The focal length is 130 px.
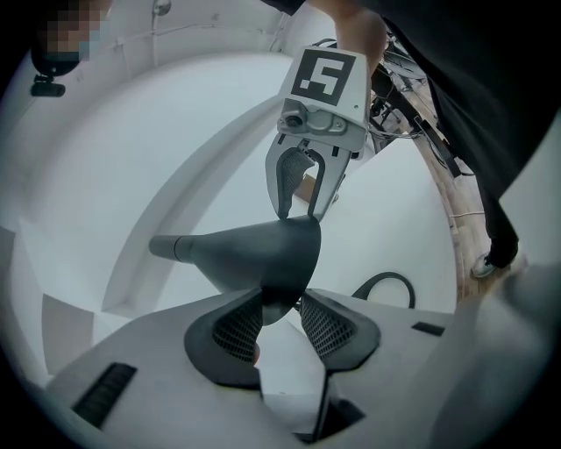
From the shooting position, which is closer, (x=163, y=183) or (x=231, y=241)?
(x=231, y=241)

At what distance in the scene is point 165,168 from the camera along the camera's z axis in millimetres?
403

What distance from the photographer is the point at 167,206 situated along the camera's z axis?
48.0 centimetres

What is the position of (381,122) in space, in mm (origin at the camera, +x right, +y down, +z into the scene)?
(1639, -1672, 1537)

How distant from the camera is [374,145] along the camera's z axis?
1.640 m

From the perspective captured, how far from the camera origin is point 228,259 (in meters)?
0.135

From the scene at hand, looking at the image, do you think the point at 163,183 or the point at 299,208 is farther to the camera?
the point at 299,208

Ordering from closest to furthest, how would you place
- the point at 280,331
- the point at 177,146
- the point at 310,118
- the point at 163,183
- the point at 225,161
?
the point at 310,118, the point at 163,183, the point at 177,146, the point at 280,331, the point at 225,161

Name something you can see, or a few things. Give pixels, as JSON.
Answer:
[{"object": "black cable", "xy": [386, 286]}]

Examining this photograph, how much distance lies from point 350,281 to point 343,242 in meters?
0.169

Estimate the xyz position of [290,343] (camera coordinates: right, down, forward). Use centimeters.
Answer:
(4.3, 57.6, 51.1)

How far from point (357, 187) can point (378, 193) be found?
0.484 ft

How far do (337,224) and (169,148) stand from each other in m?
0.850

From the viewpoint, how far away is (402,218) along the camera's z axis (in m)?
0.319

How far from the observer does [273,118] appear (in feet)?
3.146

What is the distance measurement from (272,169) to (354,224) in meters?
0.471

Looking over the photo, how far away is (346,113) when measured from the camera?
0.098 metres

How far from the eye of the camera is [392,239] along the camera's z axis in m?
0.333
